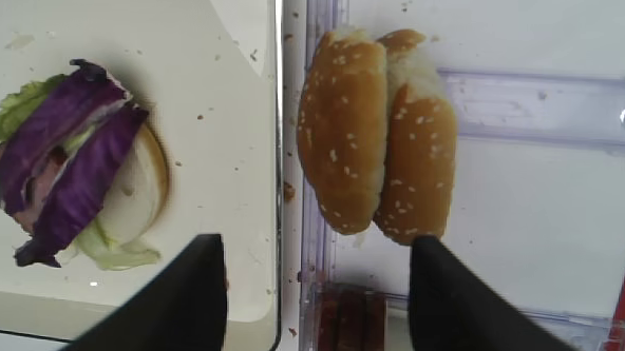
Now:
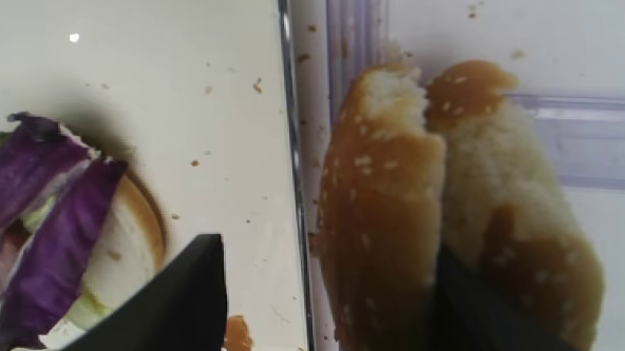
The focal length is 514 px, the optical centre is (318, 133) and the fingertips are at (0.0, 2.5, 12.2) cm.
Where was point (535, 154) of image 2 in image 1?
[428, 71]
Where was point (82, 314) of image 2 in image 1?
[93, 243]
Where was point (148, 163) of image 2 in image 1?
[163, 117]
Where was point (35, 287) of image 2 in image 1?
[69, 197]
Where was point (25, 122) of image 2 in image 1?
[82, 67]
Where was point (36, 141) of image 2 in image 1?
[88, 81]
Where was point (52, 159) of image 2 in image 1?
[98, 94]
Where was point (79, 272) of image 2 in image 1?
[104, 189]
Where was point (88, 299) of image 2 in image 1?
[98, 232]
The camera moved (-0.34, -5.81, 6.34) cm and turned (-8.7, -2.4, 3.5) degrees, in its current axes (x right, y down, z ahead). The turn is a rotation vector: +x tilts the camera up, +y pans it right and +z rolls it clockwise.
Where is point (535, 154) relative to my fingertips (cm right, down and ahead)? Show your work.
Match in image 1: (428, 71)
Lens distortion: small
With the camera's turn undone = (428, 71) rotated by (8.7, 2.4, -3.5) degrees = (448, -19)
Shift in y = -19 - 154 = -173 px
Pixels from centre = -19 - 133 = -152 px
Depth = (focal length · move down - pixels from centre · move ahead) / shift = (514 · (-5.81) - (-152) · 6.34) / (-173) = (-2986.34 - (-963.68)) / (-173) = -2022.66 / (-173) = 11.7 cm
Right of the camera = (x - centre x) · depth / focal length = (535 - 318) · 11.7 / 514 = 4.9 cm
Down from the camera = (y - centre y) · depth / focal length = (154 - 133) · 11.7 / 514 = 0.5 cm
From the fingertips = (right, down, depth) - fingertips = (4.9, 0.5, 11.7) - (0.0, 2.5, 12.2) = (4.9, -2.0, -0.5) cm
Between the fingers? no
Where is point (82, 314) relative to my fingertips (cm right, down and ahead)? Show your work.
Match in image 1: (93, 243)
Lens distortion: small
With the camera's turn undone = (93, 243) rotated by (8.7, 2.4, -3.5) degrees = (127, 175)
Shift in y = 175 - 314 = -139 px
Pixels from centre = 175 - 133 = 42 px
Depth = (focal length · move down - pixels from centre · move ahead) / shift = (514 · (-5.81) - 42 · 6.34) / (-139) = (-2986.34 - 266.28) / (-139) = -3252.62 / (-139) = 23.4 cm
Right of the camera ≈ -10.6 cm
Down from the camera ≈ 8.2 cm
From the fingertips = (right, down, depth) - fingertips = (-10.6, 8.2, 23.4) - (0.0, 2.5, 12.2) = (-10.6, 5.7, 11.2) cm
Between the fingers? no
